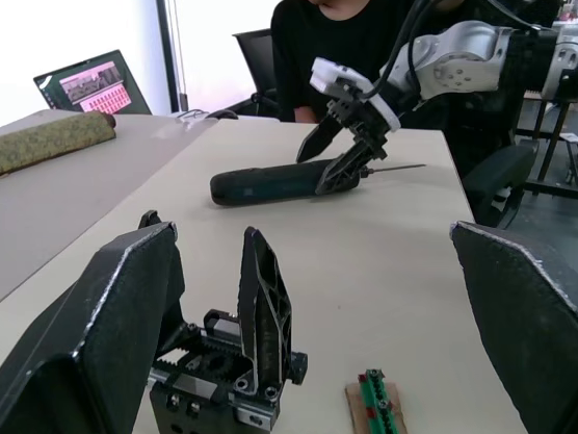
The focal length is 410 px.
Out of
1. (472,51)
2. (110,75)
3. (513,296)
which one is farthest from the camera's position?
(110,75)

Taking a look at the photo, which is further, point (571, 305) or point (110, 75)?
point (110, 75)

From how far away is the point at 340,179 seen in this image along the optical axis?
460mm

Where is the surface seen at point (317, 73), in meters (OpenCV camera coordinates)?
(0.028, -0.146, 0.417)

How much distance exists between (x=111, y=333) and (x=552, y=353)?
7.1 cm

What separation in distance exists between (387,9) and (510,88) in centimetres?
59.6

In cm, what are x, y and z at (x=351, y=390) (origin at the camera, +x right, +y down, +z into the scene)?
(3.7, 10.3, 24.6)

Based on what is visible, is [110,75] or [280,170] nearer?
[280,170]

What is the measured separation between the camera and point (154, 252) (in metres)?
0.083

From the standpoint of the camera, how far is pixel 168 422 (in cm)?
17.8

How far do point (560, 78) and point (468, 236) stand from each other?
0.328m

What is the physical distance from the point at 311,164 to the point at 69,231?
26.8 centimetres

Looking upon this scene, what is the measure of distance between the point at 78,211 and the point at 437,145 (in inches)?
20.10

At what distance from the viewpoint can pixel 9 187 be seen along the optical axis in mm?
517

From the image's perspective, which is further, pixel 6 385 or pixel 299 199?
pixel 299 199

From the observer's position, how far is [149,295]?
7.9 cm

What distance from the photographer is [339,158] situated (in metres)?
0.452

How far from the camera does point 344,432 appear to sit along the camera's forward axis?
229 millimetres

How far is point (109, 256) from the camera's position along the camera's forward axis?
0.073 metres

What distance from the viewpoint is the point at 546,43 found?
13.30 inches

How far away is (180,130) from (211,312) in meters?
0.558

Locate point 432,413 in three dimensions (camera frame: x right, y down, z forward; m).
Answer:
(0.082, 0.112, 0.236)

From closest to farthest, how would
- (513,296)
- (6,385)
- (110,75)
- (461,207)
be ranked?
1. (6,385)
2. (513,296)
3. (461,207)
4. (110,75)
